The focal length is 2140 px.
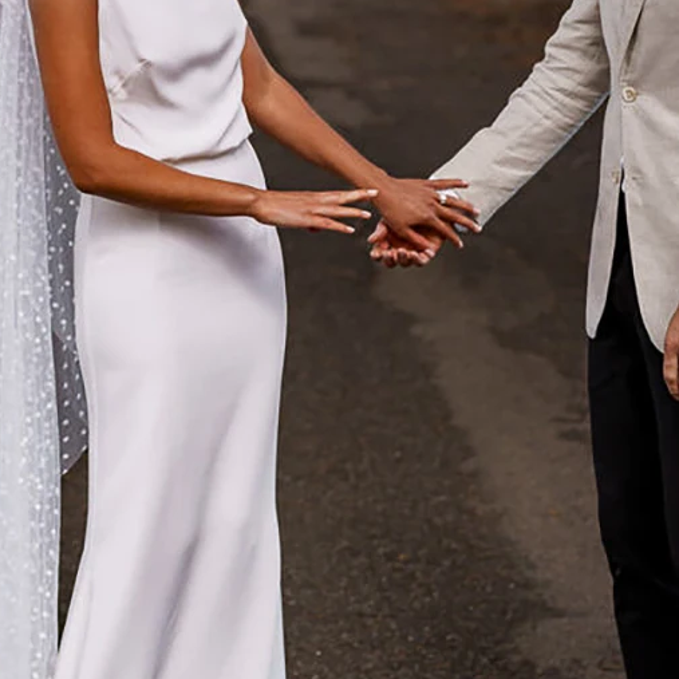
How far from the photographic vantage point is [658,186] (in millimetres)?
3916

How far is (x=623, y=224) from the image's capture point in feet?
13.2

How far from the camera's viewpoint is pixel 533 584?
235 inches

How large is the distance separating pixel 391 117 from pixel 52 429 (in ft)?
30.5

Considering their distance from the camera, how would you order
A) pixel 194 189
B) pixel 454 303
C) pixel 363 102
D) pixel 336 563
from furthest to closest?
pixel 363 102 → pixel 454 303 → pixel 336 563 → pixel 194 189

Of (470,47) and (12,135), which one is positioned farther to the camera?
(470,47)

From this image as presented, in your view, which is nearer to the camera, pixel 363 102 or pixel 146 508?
pixel 146 508

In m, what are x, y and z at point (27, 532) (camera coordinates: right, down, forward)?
(-0.62, 0.38, 4.26)

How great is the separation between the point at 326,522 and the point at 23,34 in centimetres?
270

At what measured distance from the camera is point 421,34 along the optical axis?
56.1 ft

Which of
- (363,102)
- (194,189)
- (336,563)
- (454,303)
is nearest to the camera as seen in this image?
(194,189)

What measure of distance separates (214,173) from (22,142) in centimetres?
40

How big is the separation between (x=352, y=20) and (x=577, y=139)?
5.62 meters

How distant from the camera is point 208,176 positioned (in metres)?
4.08

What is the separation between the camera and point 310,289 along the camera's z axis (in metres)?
9.47

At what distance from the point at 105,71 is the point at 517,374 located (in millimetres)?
4354

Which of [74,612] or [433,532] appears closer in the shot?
[74,612]

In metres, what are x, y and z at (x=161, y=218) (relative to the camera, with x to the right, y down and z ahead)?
(-0.34, -0.23, 4.07)

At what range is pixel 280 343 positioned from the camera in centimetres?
425

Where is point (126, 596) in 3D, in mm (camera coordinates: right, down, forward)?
(-408, 493, 4095)

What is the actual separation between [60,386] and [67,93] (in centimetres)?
87

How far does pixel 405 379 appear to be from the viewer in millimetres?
8076

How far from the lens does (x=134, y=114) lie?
401cm
